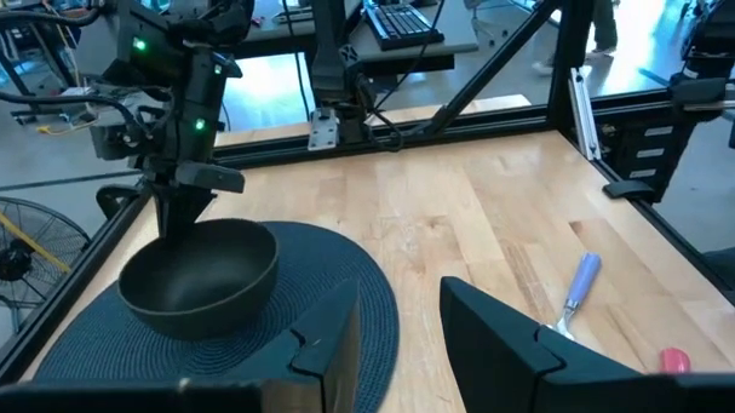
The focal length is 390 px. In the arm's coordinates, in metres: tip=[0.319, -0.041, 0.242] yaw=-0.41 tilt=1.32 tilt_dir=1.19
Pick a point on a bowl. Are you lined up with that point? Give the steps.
Bowl: pixel (196, 282)
Where the gripper would land if lowered vertically: below the picture
Offset right in the picture ≈ -0.213 m
Offset up in the picture ≈ 0.234 m
Picture right, in the arm's axes = (cos(yaw), sin(yaw)) = (cos(-0.41), sin(-0.41)) = (0.917, -0.399)
Picture up, in the arm's axes = (-sin(yaw), cos(yaw)) = (0.399, 0.917)
Move = offset right * picture right + offset up * picture up = -0.213 * (0.917, -0.399) + 0.234 * (0.399, 0.917) = (-0.102, 0.300) m
New position = tip + move = (0.319, -0.041) + (-0.102, 0.300) = (0.217, 0.259) m
Length of the move = sqrt((-0.102)^2 + 0.300^2) = 0.317 m
Lined up (within 0.02 m)? 0.317 >= 0.02, so no
